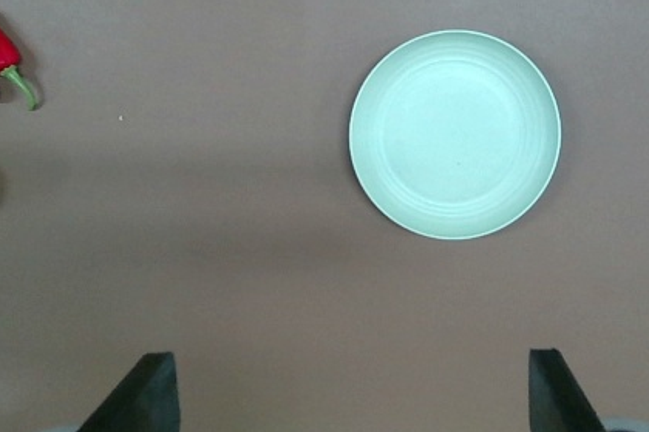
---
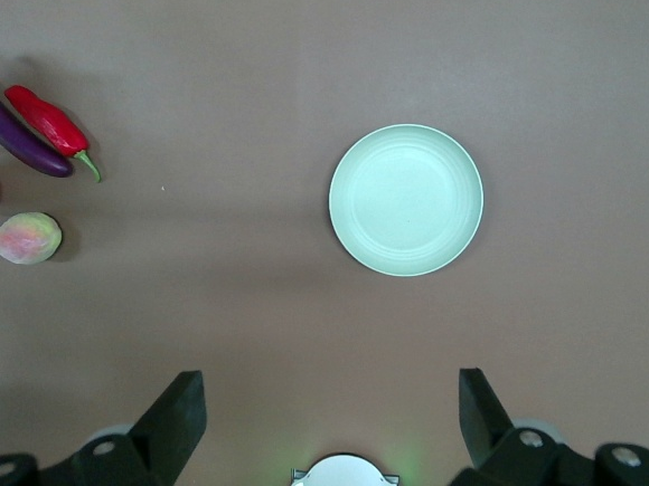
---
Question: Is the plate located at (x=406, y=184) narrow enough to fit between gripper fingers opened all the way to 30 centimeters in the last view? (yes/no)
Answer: Yes

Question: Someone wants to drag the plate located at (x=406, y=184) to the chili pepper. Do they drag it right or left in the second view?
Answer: Left

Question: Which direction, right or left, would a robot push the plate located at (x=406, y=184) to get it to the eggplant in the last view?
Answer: Left

